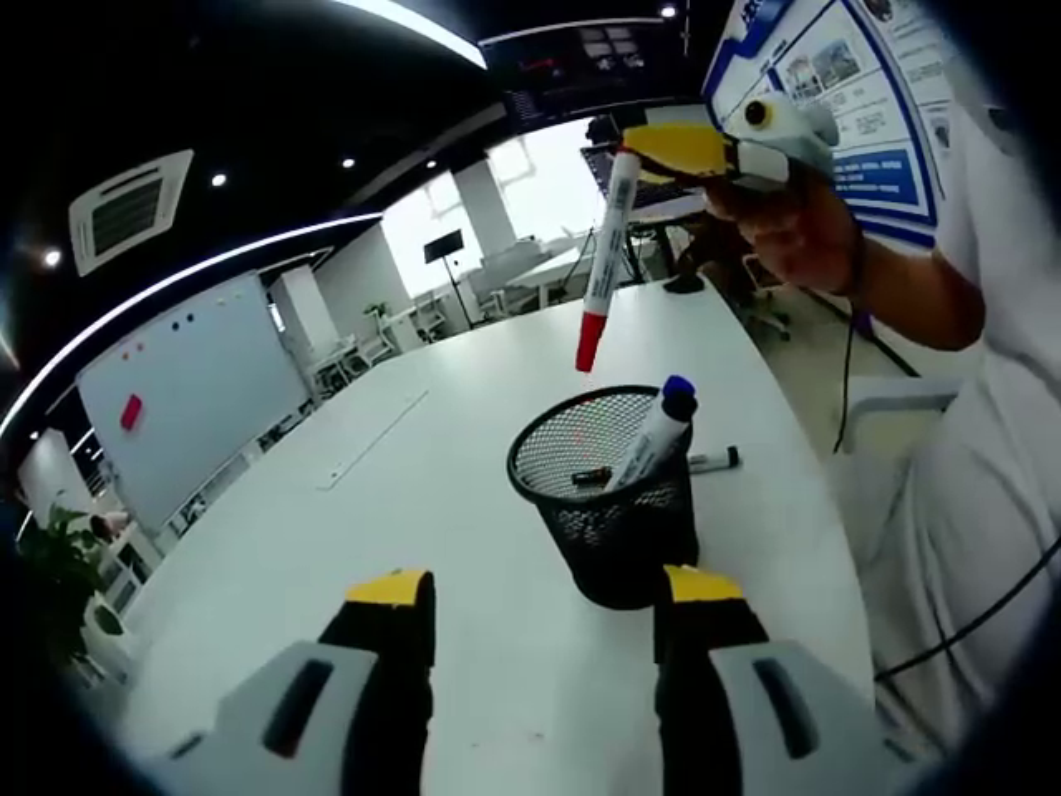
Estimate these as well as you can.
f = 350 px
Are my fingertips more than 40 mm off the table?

yes

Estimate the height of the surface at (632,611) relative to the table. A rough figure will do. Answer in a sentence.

The surface at (632,611) is 0 mm above the table.

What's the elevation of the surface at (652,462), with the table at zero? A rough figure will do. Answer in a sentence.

The surface at (652,462) is 95 mm above the table.

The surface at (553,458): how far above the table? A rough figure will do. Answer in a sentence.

The surface at (553,458) is 79 mm above the table.

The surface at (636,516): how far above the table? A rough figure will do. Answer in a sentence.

Measured up from the table, the surface at (636,516) is at 76 mm.

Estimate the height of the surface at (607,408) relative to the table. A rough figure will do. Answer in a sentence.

The surface at (607,408) is 89 mm above the table.

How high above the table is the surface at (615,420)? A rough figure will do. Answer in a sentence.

Measured up from the table, the surface at (615,420) is at 81 mm.

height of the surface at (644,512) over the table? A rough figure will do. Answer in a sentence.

Relative to the table, the height of the surface at (644,512) is 76 mm.

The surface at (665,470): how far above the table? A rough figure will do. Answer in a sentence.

Measured up from the table, the surface at (665,470) is at 90 mm.

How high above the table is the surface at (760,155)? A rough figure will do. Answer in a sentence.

The surface at (760,155) is 208 mm above the table.

